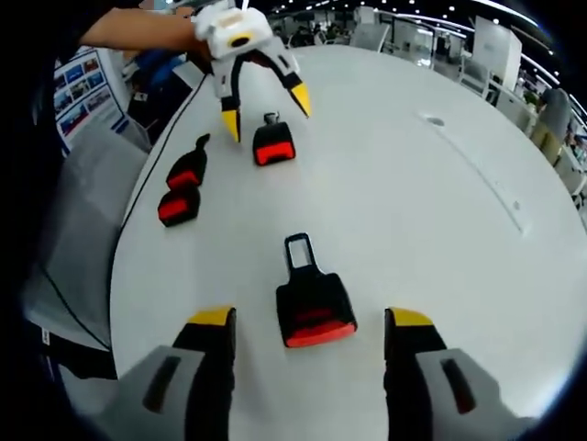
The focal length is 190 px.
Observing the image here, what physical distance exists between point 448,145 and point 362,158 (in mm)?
163

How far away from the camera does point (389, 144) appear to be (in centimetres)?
22.9

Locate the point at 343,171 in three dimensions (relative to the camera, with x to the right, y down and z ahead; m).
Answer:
(0.049, -0.060, 0.210)

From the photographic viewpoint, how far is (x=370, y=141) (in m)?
0.237

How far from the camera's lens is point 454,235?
0.149 meters

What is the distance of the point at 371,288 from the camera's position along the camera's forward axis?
0.461ft

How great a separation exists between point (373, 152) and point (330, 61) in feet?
2.219

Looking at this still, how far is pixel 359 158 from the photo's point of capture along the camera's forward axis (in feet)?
0.718

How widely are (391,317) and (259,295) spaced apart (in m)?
0.103

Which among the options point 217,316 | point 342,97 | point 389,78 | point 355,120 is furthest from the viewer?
point 389,78

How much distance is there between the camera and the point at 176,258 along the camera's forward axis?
179mm

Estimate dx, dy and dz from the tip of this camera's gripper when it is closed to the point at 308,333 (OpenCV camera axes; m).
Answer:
(0.001, 0.005, -0.021)

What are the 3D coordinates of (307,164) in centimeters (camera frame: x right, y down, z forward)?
(0.8, -7.1, 22.3)

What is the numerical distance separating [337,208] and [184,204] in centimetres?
16.4

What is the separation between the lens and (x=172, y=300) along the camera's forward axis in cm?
15.3

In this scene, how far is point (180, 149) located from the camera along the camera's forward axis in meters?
0.311

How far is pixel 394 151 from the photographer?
22.1 cm

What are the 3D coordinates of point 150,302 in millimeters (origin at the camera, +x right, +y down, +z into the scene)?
(-166, 86, 153)

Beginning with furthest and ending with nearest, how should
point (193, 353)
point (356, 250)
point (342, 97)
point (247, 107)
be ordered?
point (247, 107)
point (342, 97)
point (356, 250)
point (193, 353)

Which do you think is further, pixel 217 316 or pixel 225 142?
pixel 225 142

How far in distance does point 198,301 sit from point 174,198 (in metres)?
0.116

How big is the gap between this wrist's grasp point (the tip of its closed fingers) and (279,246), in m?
0.067

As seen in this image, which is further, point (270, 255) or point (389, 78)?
point (389, 78)

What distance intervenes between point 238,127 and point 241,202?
0.114 m

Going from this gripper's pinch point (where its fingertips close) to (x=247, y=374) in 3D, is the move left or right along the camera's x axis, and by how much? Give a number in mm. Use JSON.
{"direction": "left", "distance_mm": 46}

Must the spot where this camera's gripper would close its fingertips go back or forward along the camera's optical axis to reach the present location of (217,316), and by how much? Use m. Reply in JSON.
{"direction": "back", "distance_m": 0.033}

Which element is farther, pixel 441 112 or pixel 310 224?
pixel 441 112
